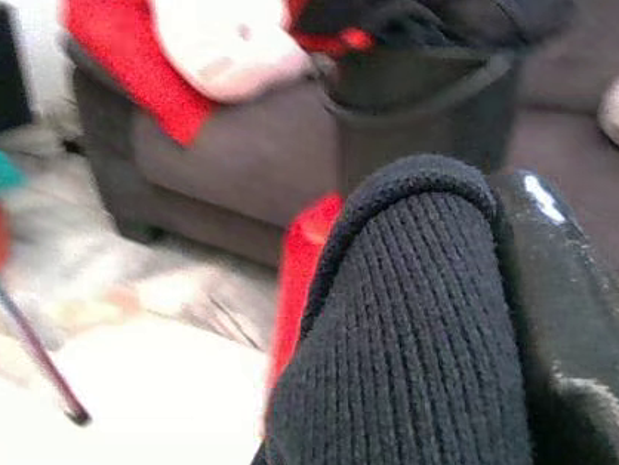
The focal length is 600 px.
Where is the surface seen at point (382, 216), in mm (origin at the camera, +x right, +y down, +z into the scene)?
(8, -2, 68)

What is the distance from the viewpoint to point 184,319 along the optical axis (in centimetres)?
135.0

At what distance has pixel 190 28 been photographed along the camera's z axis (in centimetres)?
119.0

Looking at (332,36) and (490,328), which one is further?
(332,36)

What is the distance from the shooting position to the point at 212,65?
121.1 centimetres

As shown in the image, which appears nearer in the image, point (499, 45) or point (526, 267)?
point (526, 267)

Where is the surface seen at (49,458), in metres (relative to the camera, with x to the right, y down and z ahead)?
(-0.419, 0.367, 1.039)

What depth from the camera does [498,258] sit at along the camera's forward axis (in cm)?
6.9

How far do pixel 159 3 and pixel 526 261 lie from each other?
1245 mm

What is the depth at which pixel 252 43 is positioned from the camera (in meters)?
1.243

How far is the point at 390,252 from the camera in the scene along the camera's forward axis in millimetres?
65

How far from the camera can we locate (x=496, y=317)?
0.059m

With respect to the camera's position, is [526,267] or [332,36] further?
[332,36]

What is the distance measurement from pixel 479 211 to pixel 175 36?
3.984 ft

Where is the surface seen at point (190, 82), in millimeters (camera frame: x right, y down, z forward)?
(-237, -302, 1232)

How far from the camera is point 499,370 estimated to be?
55 millimetres

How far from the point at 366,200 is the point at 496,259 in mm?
17

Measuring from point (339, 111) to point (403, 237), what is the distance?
754 mm

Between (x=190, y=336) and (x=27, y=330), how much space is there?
12.72 inches

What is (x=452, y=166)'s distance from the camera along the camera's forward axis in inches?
2.85

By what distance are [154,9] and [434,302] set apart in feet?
4.204
